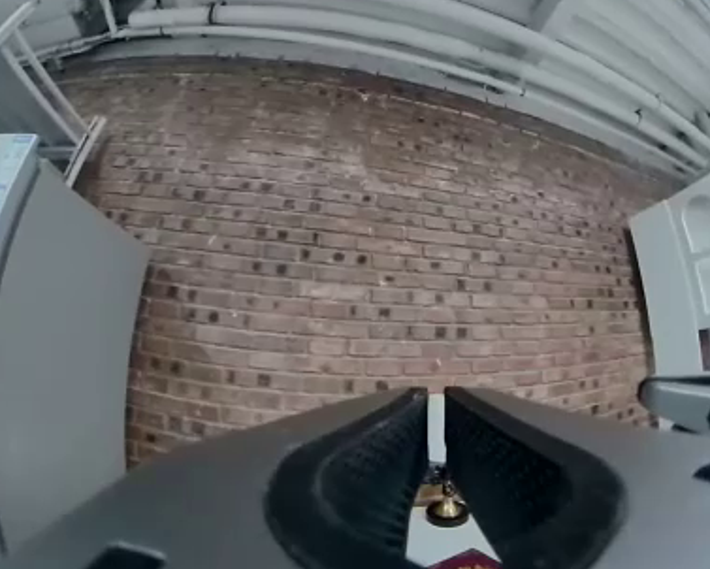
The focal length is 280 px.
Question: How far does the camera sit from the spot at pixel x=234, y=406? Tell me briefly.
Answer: About 86.7 cm from the camera.

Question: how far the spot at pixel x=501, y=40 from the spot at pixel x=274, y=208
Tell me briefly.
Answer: 138.6 cm

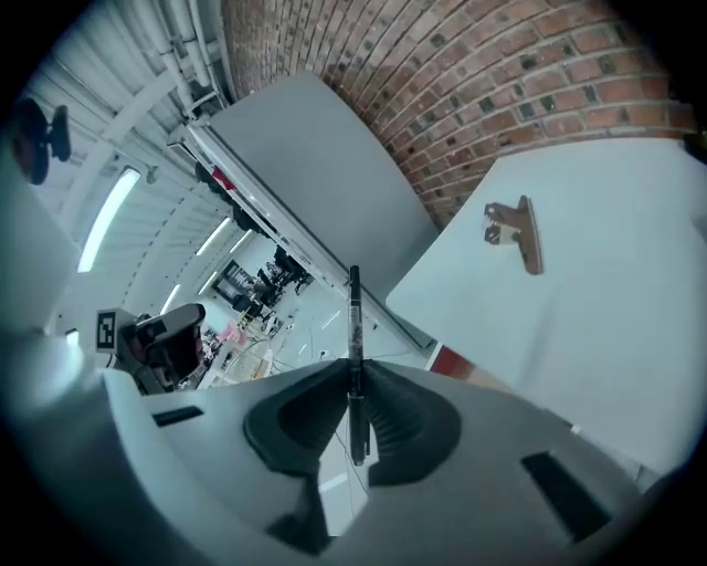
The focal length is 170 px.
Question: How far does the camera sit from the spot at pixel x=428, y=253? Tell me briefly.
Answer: About 31.1 cm from the camera.

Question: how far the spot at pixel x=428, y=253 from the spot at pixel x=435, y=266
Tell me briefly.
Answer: 5.2 cm

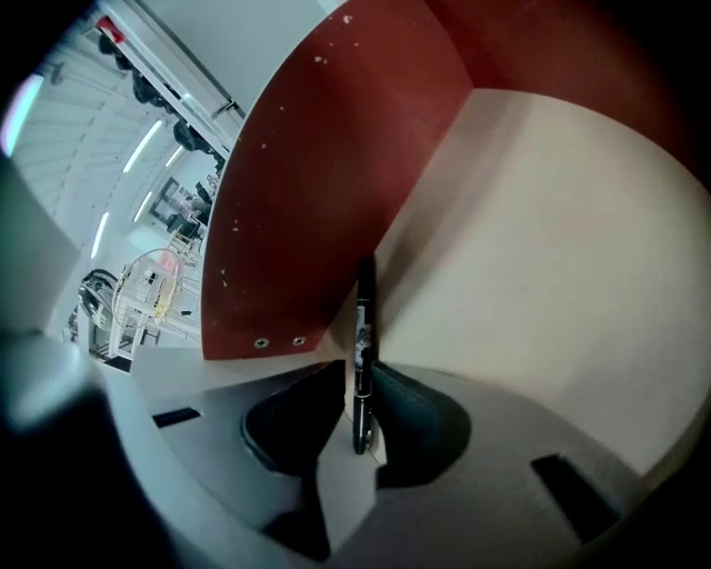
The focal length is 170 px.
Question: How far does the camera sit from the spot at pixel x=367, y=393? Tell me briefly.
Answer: About 9.4 cm from the camera.

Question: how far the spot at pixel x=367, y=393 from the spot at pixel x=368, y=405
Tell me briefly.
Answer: 0.8 cm

